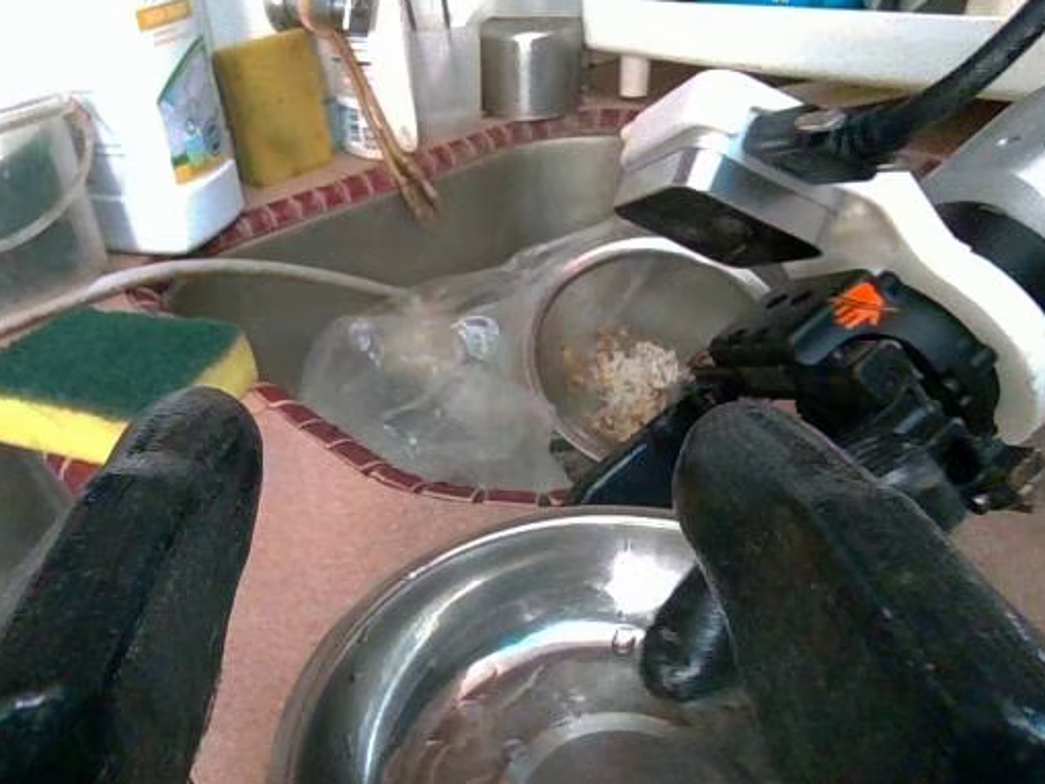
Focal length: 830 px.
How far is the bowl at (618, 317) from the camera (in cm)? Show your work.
Actual size ≈ 10.8 cm
Edges: (563, 265), (678, 373)
Size in pixels = √((678 − 563)² + (373 − 265)²) = 158 px
Distance from the camera = focal length × actual size ÷ size in pixels = 830 × 10.8 ÷ 158 = 56.7 cm
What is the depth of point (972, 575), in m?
0.07
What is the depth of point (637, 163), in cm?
20.6
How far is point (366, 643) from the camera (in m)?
0.19
